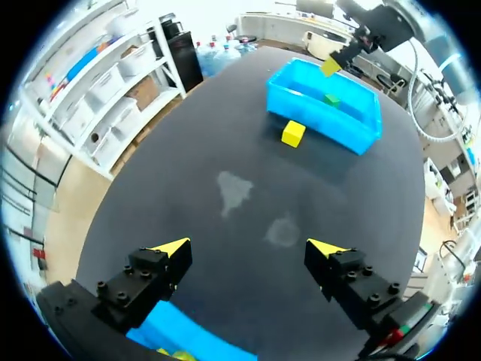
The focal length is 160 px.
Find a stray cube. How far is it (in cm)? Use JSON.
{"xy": [293, 133], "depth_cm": 24.7}
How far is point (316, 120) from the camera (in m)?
0.258
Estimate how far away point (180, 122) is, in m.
0.311
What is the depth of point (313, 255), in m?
0.089
